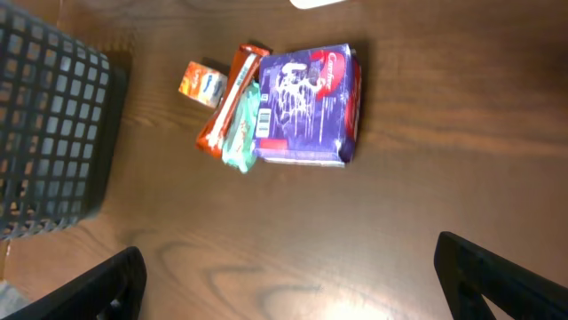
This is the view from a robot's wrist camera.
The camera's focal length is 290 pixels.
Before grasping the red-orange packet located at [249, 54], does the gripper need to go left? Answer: Yes
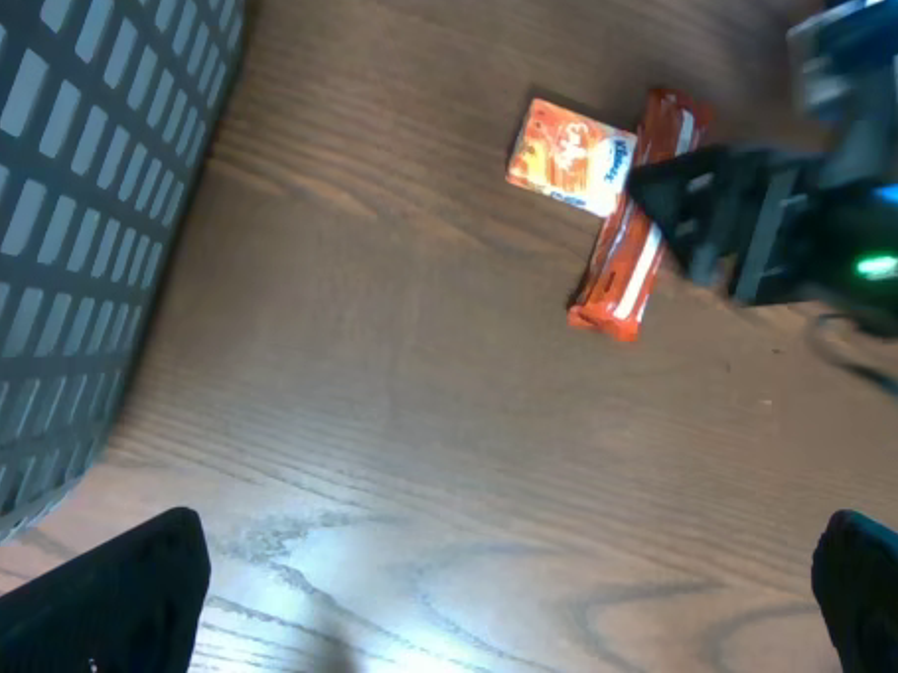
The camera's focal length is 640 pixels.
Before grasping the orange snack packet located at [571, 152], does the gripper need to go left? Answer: No
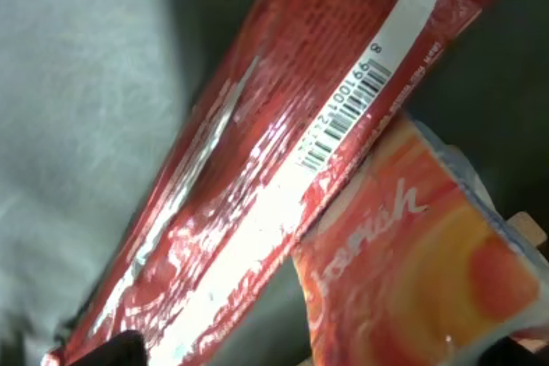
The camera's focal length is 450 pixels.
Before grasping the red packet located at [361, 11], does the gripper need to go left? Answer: No
